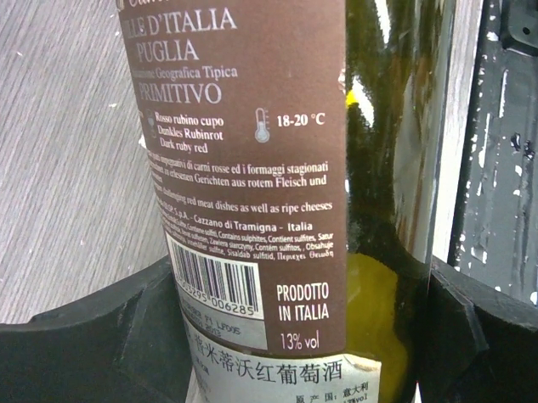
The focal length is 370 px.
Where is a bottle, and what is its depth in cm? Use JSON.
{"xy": [288, 86], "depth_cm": 5.8}
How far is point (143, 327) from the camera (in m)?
0.087
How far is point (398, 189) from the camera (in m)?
0.074
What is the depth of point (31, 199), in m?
0.187
